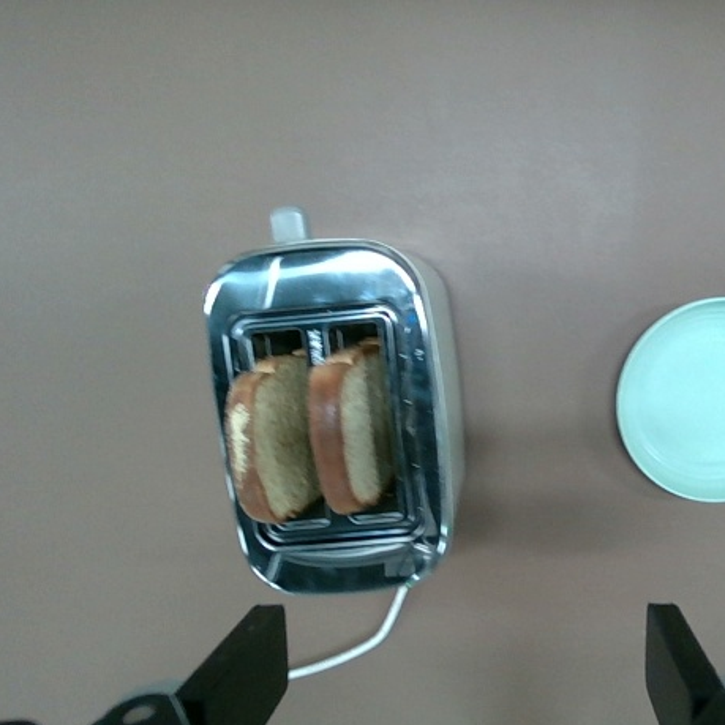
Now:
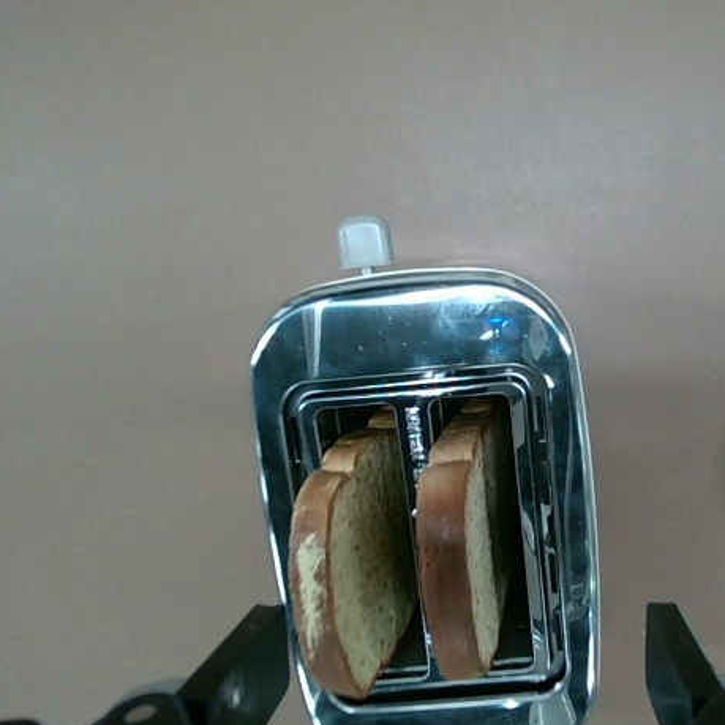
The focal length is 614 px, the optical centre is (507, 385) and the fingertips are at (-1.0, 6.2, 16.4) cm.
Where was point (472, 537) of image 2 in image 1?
[349, 412]
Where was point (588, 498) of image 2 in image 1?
[436, 395]
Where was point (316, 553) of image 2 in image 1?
[244, 416]
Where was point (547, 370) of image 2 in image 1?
[403, 306]
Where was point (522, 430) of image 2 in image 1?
[388, 348]
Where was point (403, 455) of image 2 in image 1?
[308, 363]
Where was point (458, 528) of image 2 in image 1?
[337, 402]
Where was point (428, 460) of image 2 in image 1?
[323, 364]
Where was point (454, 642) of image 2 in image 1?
[335, 481]
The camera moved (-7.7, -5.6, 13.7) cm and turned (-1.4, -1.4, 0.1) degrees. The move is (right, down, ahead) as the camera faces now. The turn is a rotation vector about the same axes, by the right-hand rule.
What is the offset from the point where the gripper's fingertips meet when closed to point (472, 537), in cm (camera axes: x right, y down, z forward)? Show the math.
In image 1: (349, 412)
Lens distortion: small
With the camera's turn undone = (349, 412) rotated by (1.4, 1.4, -0.1) degrees = (365, 397)
Parallax in y = 397 − 537 = -140 px
Pixels from centre = 397 − 385 = 12 px
Depth = (focal length × move down − pixels from centre × move ahead) / parallax = (614 × (-5.6) − 12 × 13.7) / (-140) = (-3438.4 − 164.4) / (-140) = -3602.8 / (-140) = 25.7 cm
Right of the camera = (x − centre x) × depth / focal length = (472 − 507) × 25.7 / 614 = -1.5 cm
Down from the camera = (y − centre y) × depth / focal length = (537 − 385) × 25.7 / 614 = 6.4 cm
From the fingertips = (right, down, depth) − fingertips = (-1.5, 6.4, 25.7) − (-1.0, 6.2, 16.4) = (-0.5, 0.2, 9.3) cm
Between the fingers? no
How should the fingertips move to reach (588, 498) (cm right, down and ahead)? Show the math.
In image 1: (436, 395)
Lens distortion: small
With the camera's turn undone = (436, 395) rotated by (1.4, 1.4, -0.1) degrees = (451, 380)
Parallax in x = 451 − 588 = -137 px
Pixels from centre = 451 − 507 = -56 px
Depth = (focal length × move right − pixels from centre × move ahead) / parallax = (614 × (-7.7) − (-56) × 13.7) / (-137) = (-4727.8 − (-767.2)) / (-137) = -3960.6 / (-137) = 28.9 cm
Right of the camera = (x − centre x) × depth / focal length = (588 − 507) × 28.9 / 614 = 3.8 cm
Down from the camera = (y − centre y) × depth / focal length = (498 − 385) × 28.9 / 614 = 5.3 cm
From the fingertips = (right, down, depth) − fingertips = (3.8, 5.3, 28.9) − (-1.0, 6.2, 16.4) = (4.8, -0.9, 12.5) cm
Between the fingers? no
